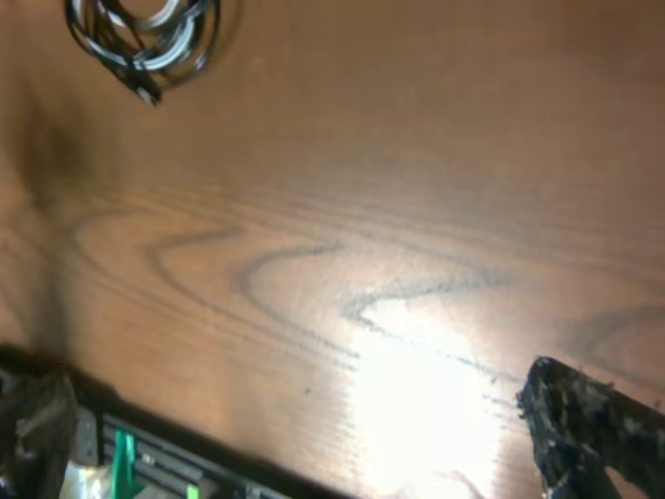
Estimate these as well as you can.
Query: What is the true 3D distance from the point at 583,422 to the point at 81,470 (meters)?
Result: Around 0.506 m, point to point.
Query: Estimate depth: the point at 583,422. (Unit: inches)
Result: About 3.1 in.
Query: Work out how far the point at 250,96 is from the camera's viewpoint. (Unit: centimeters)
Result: 32.7 cm.
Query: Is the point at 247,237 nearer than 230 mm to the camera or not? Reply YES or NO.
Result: NO
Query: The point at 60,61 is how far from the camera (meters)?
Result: That's 0.392 m.
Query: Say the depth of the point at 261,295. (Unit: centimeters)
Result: 35.6 cm or so.
